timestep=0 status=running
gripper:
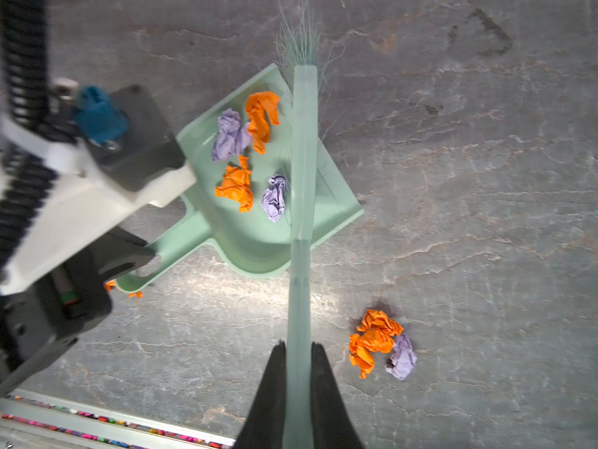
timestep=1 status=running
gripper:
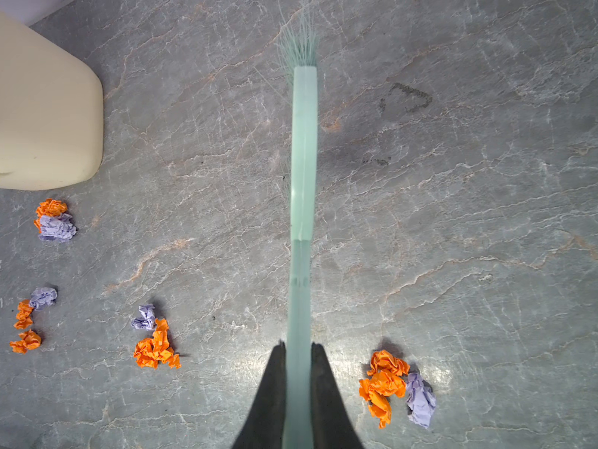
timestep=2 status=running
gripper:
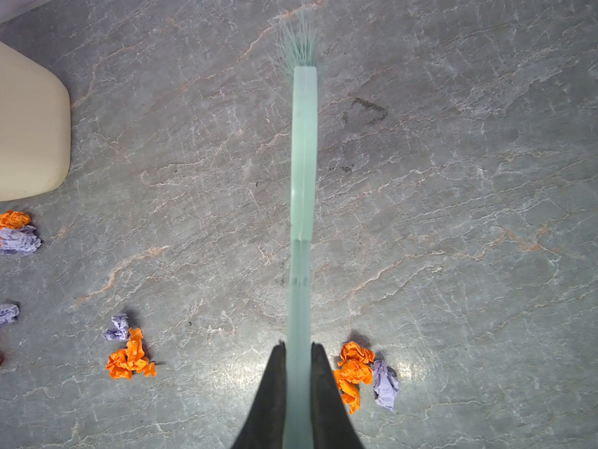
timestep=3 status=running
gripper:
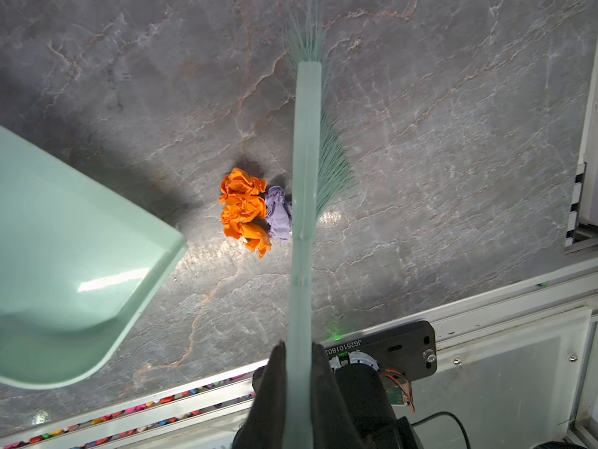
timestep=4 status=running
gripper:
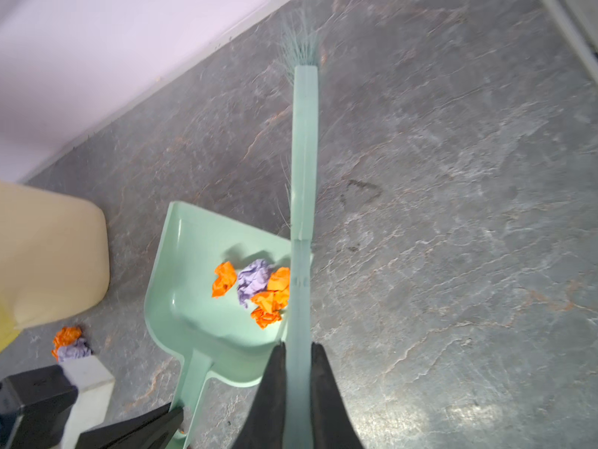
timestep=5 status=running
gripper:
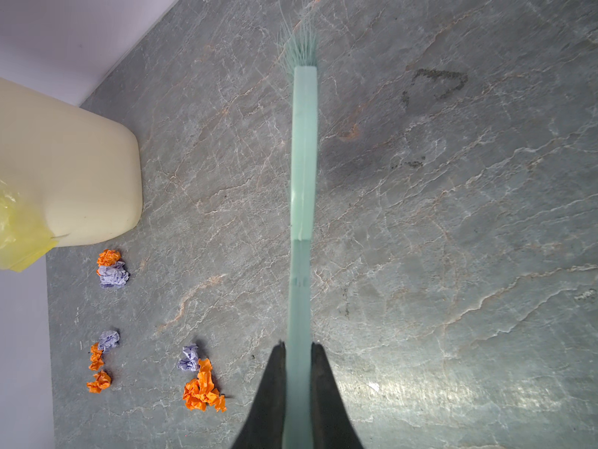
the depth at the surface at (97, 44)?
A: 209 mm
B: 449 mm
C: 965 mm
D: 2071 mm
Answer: B: 449 mm
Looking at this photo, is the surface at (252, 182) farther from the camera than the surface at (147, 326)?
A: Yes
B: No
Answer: B: No
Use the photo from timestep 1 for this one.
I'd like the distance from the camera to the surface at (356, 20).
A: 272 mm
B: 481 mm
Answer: A: 272 mm
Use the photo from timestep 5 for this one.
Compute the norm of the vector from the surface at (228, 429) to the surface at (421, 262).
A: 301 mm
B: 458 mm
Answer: A: 301 mm
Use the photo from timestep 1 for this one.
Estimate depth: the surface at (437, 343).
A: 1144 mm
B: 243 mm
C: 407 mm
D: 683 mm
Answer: B: 243 mm
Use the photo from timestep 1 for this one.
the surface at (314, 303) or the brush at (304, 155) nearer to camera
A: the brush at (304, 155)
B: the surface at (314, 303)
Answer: A: the brush at (304, 155)
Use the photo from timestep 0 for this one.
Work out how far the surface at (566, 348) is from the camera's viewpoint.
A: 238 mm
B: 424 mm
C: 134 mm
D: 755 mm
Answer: A: 238 mm
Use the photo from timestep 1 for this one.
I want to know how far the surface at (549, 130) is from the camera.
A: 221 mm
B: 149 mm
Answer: A: 221 mm
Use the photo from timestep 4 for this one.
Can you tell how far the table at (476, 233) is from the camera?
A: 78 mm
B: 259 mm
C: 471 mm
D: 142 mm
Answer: B: 259 mm
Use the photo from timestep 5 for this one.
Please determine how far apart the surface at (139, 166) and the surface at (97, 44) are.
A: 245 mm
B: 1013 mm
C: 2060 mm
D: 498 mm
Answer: A: 245 mm
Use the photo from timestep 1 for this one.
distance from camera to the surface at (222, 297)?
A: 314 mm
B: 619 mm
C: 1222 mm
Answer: A: 314 mm
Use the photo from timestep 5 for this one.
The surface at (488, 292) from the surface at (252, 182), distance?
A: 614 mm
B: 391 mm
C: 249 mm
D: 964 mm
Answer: C: 249 mm
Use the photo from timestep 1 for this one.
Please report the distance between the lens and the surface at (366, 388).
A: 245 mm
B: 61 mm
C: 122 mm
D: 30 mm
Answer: A: 245 mm
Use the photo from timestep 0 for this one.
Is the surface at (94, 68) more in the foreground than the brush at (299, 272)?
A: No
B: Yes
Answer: A: No
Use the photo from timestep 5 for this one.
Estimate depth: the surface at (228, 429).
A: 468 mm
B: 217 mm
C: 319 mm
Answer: C: 319 mm
